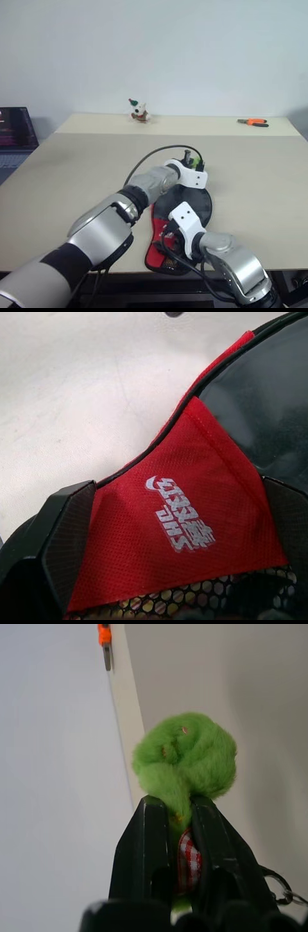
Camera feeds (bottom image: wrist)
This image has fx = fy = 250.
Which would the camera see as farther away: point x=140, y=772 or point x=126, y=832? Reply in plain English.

Given point x=140, y=772 and point x=126, y=832, the farther one from the lens is point x=140, y=772.

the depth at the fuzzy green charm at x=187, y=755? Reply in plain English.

Judging by eye, the fuzzy green charm at x=187, y=755 is 0.100 m from the camera.

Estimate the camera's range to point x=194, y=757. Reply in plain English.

Point x=194, y=757 sits 0.099 m from the camera.

